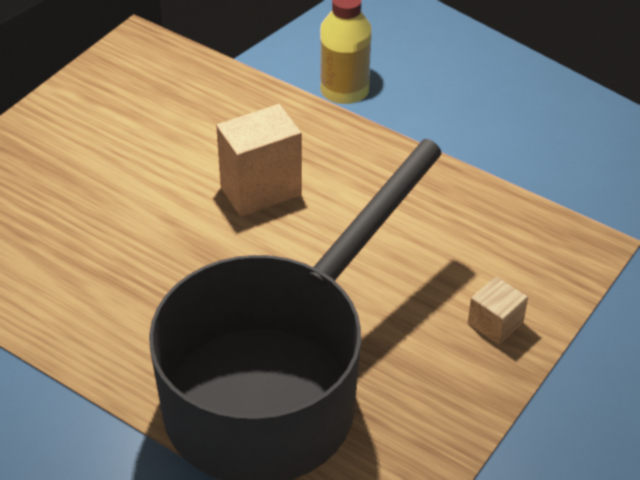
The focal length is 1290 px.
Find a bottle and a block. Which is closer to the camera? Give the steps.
Bottle: pixel (345, 53), depth: about 132.9 cm
Block: pixel (497, 310), depth: about 112.8 cm
Compare the depths: 112.8 < 132.9
Answer: block
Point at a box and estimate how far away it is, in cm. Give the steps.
Location: (260, 159)
Endpoints: (246, 115), (275, 203)
Size in pixels = sqrt((275 - 246)^2 + (203 - 115)^2) = 93 px
True size: about 9.2 cm
Depth = focal length * true size / size in pixels = 1290 * 9.2 / 93 = 127.6 cm
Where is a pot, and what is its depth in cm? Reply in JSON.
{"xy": [268, 352], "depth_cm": 113.5}
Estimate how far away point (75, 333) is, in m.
1.15
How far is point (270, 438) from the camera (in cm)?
99.7
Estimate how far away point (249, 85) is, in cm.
139.6
